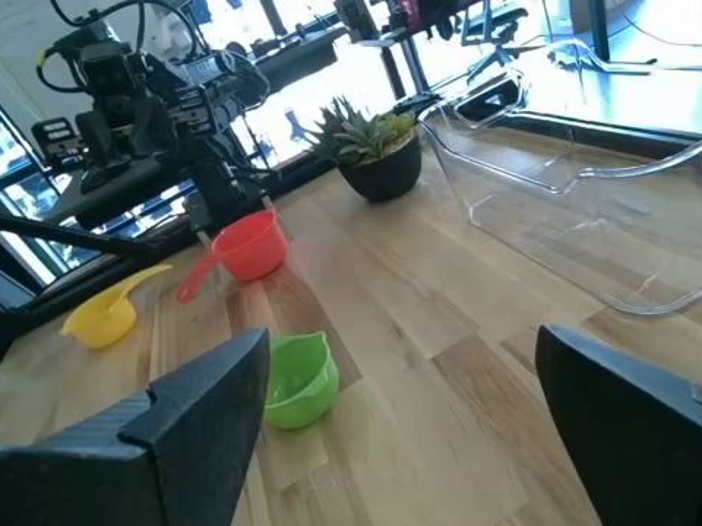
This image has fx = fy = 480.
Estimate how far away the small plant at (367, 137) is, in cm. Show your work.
Actual size ≈ 9.8 cm
Edges: (319, 126), (400, 145)
Size in pixels = √((400 − 319)² + (145 − 126)²) = 83 px
Depth = focal length × actual size / size in pixels = 480 × 9.8 / 83 = 56.7 cm
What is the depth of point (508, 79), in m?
0.672
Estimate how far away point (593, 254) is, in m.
0.351
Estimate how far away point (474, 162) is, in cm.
55.7
